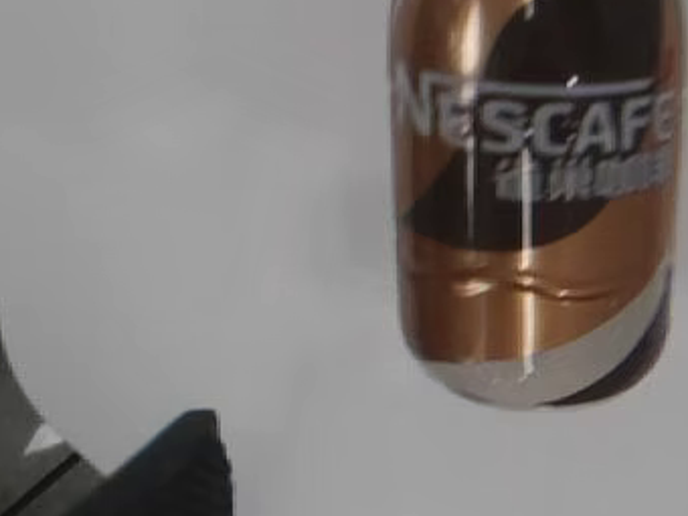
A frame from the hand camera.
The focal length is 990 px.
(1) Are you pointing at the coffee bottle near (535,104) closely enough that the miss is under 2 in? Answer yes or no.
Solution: Yes.
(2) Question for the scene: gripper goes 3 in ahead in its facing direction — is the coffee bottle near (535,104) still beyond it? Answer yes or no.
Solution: No.
